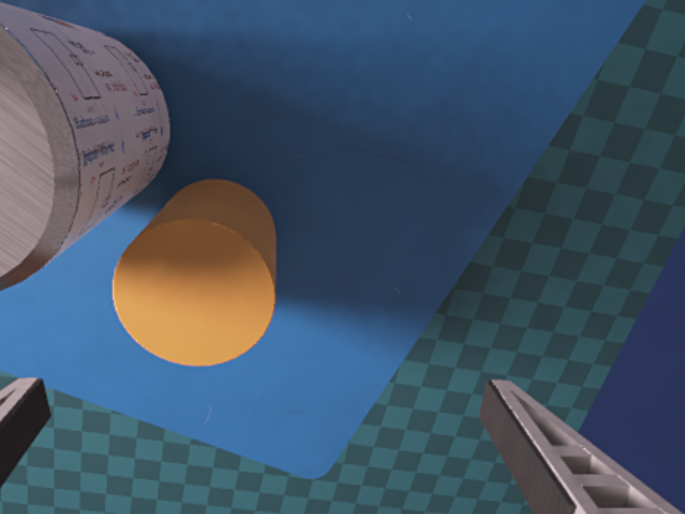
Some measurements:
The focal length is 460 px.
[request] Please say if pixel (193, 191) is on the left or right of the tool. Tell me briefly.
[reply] Left, I think.
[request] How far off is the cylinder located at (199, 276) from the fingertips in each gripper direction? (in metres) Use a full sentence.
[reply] The cylinder located at (199, 276) is 0.025 m to the left, 0.005 m up and 0.060 m forward.
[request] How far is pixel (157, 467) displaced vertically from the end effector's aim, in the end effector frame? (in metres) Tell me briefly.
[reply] Moving 0.151 m down aligns it.
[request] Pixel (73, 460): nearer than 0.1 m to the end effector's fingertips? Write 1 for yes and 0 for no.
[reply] 0
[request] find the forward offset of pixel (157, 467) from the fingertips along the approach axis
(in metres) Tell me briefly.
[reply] Around 0.128 m to go.
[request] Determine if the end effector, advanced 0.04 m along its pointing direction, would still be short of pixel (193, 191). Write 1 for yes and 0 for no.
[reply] 1
